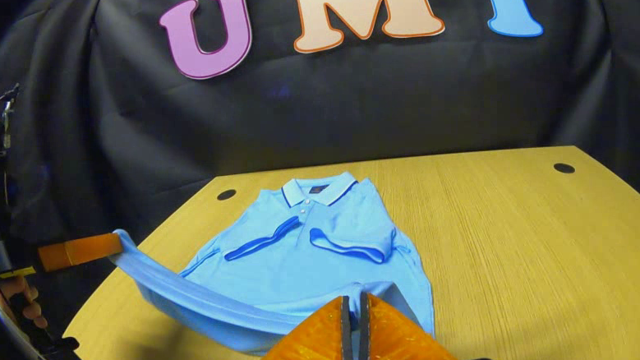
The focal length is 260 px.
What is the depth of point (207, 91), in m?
0.576
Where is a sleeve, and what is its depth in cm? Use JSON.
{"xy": [357, 234], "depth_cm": 37.6}
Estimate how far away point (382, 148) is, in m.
0.651
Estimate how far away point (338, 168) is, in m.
0.654
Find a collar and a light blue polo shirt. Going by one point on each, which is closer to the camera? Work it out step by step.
Collar: pixel (339, 182), depth ~ 56.0 cm
Light blue polo shirt: pixel (314, 246), depth ~ 38.5 cm
Depths: 38.5 < 56.0
Answer: light blue polo shirt
